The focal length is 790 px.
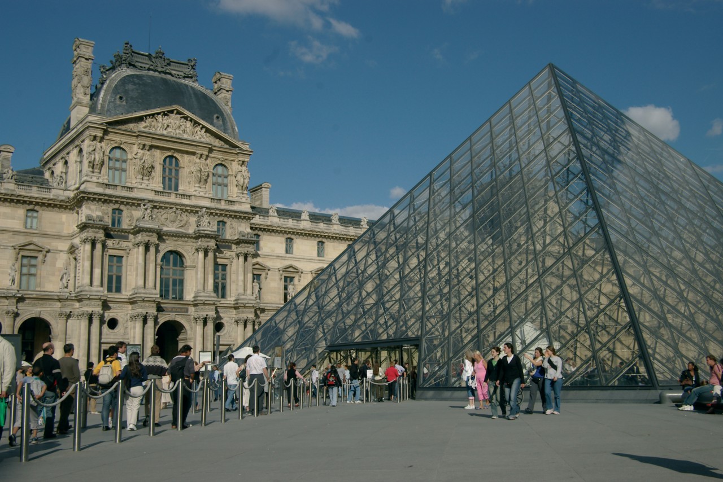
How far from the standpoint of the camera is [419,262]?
24250 millimetres

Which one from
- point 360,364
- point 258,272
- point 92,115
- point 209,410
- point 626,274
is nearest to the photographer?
point 626,274

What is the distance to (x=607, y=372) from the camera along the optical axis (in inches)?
646

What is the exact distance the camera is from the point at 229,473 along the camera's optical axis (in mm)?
7992

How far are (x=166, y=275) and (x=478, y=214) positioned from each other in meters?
29.8

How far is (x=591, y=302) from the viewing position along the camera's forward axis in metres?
17.2

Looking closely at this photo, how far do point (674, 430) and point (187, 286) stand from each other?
4121cm

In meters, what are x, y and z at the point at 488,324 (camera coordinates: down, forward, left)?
(2.03, 19.03, -3.07)

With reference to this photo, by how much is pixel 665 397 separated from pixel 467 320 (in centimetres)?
570

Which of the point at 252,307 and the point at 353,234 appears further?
the point at 353,234

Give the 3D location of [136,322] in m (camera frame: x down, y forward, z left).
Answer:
(4.75, 45.78, 13.07)

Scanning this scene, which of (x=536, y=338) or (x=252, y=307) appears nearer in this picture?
(x=536, y=338)

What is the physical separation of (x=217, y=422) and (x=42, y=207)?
1385 inches

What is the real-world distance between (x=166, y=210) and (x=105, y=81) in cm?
929

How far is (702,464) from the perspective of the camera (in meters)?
7.50

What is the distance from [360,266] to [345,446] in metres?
17.4

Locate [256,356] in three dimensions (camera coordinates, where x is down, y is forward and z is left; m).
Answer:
(2.58, 17.59, 2.34)

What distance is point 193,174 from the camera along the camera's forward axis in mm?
50594

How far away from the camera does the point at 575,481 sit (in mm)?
6773

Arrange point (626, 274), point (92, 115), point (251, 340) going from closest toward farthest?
point (626, 274) → point (251, 340) → point (92, 115)

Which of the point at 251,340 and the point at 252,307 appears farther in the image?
the point at 252,307

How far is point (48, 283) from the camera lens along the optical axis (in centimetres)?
4650

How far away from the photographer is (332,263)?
29281mm
